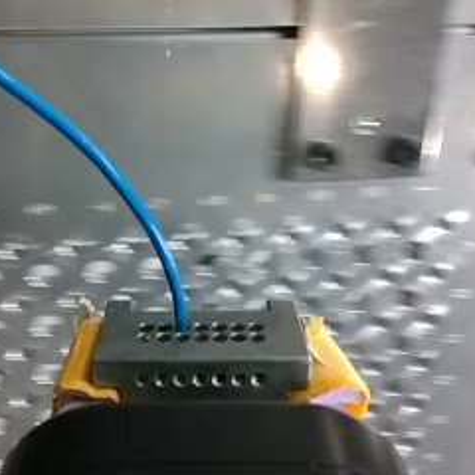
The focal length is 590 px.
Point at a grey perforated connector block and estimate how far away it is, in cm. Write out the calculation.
Position in the image: (238, 359)
Edge pixels: (95, 351), (307, 351)
Span in the image = 307 - 95 = 212 px
True span ≈ 4.0 cm
Distance from the camera = focal length · true span / span in the image = 590 · 4.0 / 212 = 11.1 cm
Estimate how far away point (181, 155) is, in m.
0.205
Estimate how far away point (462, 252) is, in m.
0.234
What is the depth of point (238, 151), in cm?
20.8
